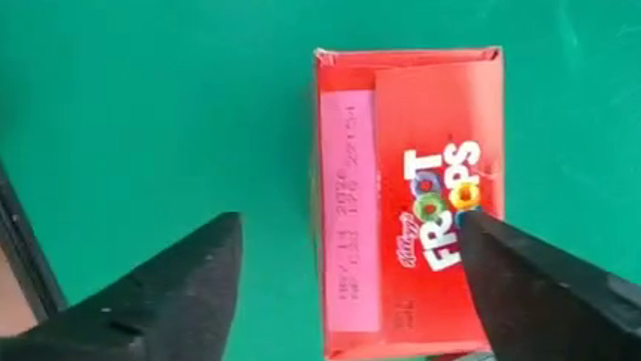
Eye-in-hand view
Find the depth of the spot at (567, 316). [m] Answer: I'd estimate 0.071 meters.
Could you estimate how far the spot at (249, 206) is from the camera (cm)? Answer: I'd say 23.3 centimeters.
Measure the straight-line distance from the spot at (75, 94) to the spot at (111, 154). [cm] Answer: I'd say 3.3 centimeters.
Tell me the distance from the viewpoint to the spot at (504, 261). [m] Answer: It's 0.088 meters away.
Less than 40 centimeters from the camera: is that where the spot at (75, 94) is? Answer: Yes
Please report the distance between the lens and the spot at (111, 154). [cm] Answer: Estimated at 23.2 centimeters.
